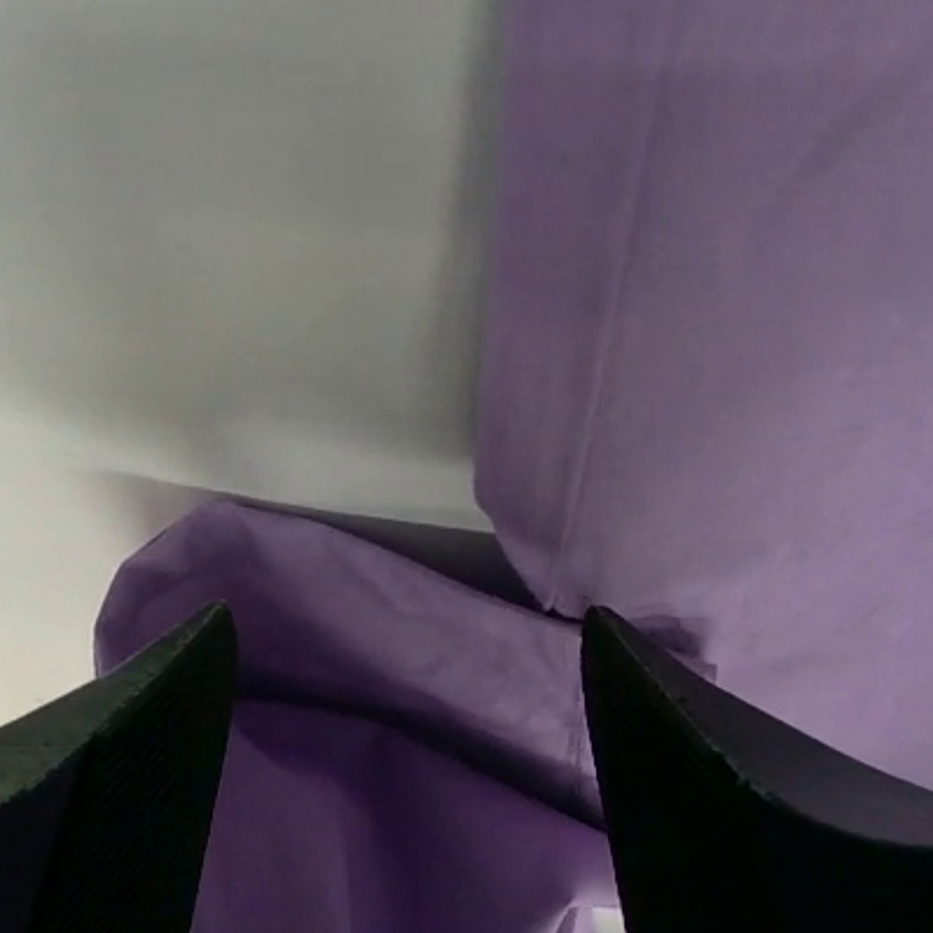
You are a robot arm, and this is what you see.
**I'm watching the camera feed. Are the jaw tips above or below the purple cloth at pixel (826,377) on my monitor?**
Below.

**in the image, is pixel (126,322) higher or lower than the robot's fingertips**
Higher.

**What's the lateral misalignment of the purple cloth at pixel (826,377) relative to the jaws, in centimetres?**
Right: 5.4 cm.

